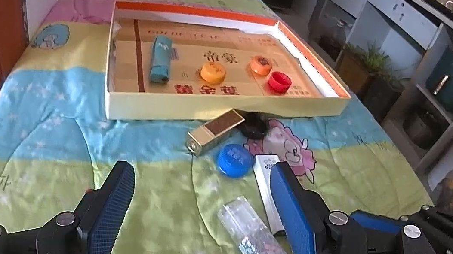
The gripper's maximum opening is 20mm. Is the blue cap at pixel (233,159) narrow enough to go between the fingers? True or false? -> False
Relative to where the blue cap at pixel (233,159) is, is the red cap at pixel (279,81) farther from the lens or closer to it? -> Farther
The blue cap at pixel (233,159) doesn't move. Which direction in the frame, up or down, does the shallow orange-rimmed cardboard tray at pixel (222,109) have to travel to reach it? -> Down
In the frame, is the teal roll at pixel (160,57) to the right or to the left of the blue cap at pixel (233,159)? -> Left
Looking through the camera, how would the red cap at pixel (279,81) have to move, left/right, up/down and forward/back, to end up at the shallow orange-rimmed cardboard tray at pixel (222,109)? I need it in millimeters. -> 85mm to the left / 33mm down / 90mm back
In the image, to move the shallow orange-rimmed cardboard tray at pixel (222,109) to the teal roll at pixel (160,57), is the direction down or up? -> Up
